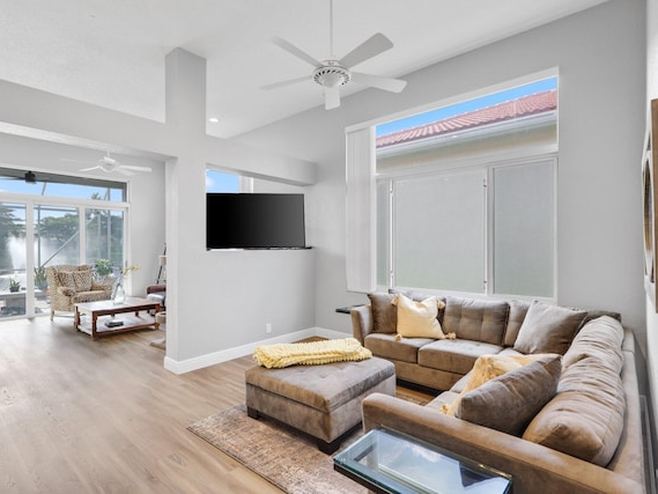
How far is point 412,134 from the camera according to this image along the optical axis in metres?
4.31

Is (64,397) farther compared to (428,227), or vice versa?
(428,227)

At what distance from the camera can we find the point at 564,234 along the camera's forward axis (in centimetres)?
317

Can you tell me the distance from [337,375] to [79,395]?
2359 mm

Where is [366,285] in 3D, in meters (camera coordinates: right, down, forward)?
(0.47, 0.48, 4.59)

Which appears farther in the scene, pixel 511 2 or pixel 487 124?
pixel 487 124

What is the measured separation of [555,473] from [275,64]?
428 cm

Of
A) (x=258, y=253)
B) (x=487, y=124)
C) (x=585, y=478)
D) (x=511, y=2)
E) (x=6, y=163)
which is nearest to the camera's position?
(x=585, y=478)

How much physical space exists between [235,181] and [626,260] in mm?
5901

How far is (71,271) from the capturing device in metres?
6.61

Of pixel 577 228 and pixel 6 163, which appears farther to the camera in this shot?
pixel 6 163

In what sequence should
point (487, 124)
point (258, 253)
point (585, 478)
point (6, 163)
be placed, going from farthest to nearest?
1. point (6, 163)
2. point (258, 253)
3. point (487, 124)
4. point (585, 478)

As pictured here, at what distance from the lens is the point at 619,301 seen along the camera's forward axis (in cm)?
289

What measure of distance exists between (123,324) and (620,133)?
6390mm

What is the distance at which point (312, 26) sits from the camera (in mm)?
3354

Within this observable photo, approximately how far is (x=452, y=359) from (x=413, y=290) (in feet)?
4.49

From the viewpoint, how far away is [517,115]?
3.53 metres

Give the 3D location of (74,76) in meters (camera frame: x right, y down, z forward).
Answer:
(-3.00, -2.01, 4.36)

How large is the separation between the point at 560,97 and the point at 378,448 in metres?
3.32

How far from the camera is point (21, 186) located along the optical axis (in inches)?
250

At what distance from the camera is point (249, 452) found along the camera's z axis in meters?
2.30

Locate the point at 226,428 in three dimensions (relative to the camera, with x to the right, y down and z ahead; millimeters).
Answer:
(-730, 1292, 2604)

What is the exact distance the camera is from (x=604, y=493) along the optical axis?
37.9 inches
